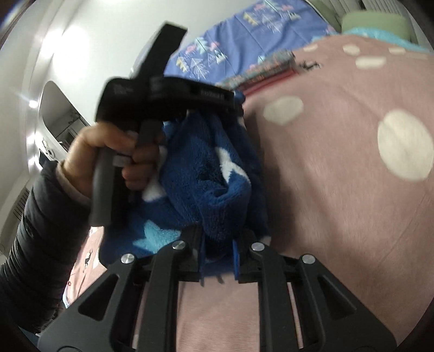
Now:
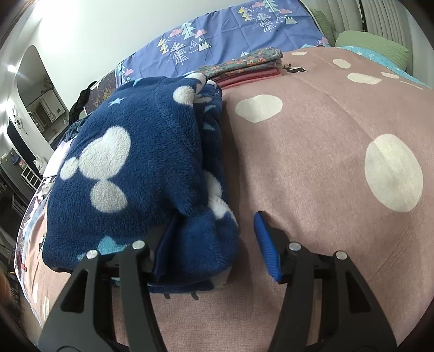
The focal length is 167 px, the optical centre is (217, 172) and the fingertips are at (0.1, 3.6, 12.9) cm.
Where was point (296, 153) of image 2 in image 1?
[318, 144]
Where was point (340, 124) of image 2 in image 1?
[352, 110]
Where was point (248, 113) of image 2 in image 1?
[275, 116]
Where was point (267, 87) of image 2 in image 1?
[287, 89]
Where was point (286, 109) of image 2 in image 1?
[306, 107]
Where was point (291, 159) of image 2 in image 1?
[315, 150]
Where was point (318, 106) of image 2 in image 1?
[332, 98]
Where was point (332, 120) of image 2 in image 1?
[346, 109]
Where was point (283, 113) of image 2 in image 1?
[304, 111]
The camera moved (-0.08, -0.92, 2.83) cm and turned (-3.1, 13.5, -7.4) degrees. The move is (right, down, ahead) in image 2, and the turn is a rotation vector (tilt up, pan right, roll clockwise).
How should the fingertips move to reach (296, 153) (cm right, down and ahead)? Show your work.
In image 1: (318, 144)
Lens distortion: too large to triangulate
Depth by eye ≈ 14.0 cm
Right of the camera ≈ 7.2 cm
Down from the camera ≈ -1.7 cm
Offset = (right, down, depth) - fingertips = (7.2, -1.7, 14.0) - (0.1, 3.6, 12.9) = (7.1, -5.3, 1.1) cm
Between the fingers? no
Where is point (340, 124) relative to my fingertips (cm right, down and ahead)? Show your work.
In image 1: (352, 110)
Lens distortion: too large to triangulate
Depth by eye ≈ 13.5 cm
Right of the camera ≈ 12.9 cm
Down from the camera ≈ -5.1 cm
Offset = (right, down, depth) - fingertips = (12.9, -5.1, 13.5) - (0.1, 3.6, 12.9) = (12.8, -8.7, 0.6) cm
Between the fingers? no
